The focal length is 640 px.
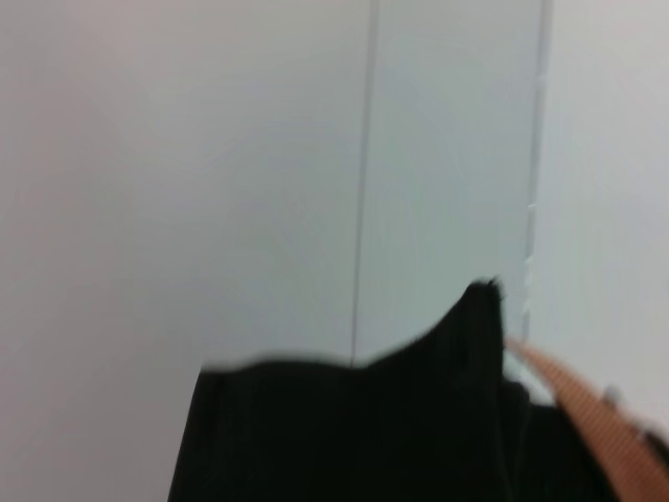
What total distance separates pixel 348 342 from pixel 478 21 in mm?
360

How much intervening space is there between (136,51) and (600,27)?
1.545 feet

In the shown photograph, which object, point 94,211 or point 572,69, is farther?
point 572,69

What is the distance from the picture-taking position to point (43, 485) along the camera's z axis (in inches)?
19.38

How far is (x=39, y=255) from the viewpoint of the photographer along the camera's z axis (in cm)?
48.7

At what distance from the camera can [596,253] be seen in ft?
2.22

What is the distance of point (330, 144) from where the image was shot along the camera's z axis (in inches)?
23.94

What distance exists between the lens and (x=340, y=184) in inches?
24.10

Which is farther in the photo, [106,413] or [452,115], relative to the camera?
[452,115]

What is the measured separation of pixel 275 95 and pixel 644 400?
1.554ft

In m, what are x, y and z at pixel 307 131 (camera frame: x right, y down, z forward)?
(-0.019, -0.116, 0.601)

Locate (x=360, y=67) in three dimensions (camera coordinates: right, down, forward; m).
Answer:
(0.031, -0.180, 0.616)

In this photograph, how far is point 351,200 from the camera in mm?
617

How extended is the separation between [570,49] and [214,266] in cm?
44.5

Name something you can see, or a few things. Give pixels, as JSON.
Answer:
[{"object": "strap", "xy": [585, 419]}]

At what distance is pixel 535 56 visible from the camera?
0.70 meters

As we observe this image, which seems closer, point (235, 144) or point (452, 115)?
point (235, 144)

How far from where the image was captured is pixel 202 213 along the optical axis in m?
0.55
